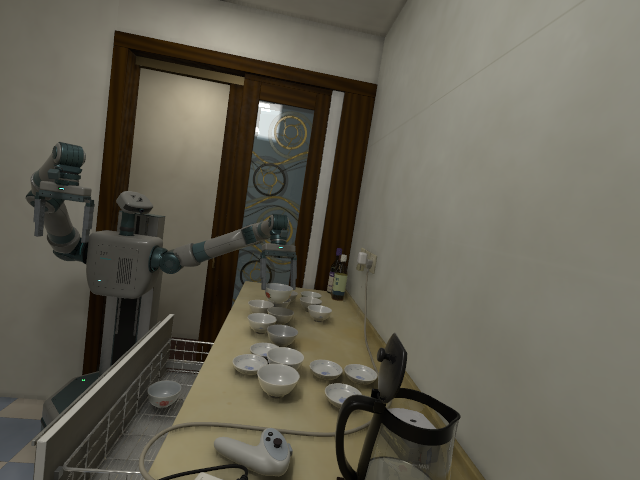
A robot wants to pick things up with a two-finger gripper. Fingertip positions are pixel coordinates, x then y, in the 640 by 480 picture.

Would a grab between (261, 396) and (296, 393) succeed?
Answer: Yes

